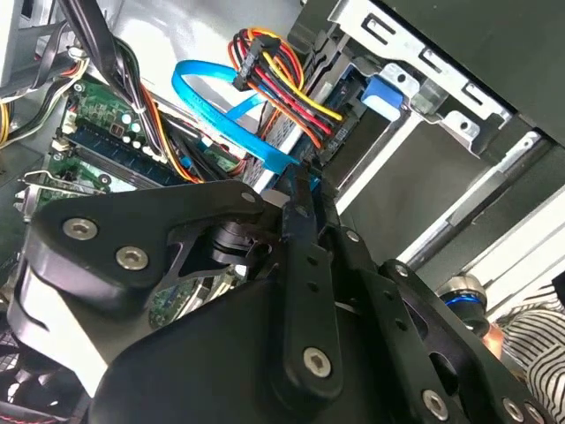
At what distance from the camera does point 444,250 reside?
16.6 centimetres

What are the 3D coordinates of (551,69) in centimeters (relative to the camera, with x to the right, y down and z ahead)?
(9.5, -5.0, 12.2)

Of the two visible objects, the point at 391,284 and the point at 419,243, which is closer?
the point at 391,284

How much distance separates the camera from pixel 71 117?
29.1 centimetres

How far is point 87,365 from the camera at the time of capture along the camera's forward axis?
0.06 meters

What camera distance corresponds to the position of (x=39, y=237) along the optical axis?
2.55 inches

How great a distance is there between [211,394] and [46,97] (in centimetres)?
31.4

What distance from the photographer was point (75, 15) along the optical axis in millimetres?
161

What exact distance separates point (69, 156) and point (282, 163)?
0.23 m

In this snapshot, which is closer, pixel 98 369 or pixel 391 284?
pixel 98 369

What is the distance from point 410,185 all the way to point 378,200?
4.6 centimetres

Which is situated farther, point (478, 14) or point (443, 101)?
point (443, 101)

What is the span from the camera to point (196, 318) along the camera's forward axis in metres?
0.07

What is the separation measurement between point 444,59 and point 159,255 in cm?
11.7

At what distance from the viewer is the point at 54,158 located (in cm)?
31.3

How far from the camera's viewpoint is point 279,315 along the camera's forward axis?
0.238 feet

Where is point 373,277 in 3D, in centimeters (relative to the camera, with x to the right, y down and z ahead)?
(2.6, 1.9, 9.8)

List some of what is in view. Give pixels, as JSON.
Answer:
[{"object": "blue data cable", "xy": [221, 111]}]
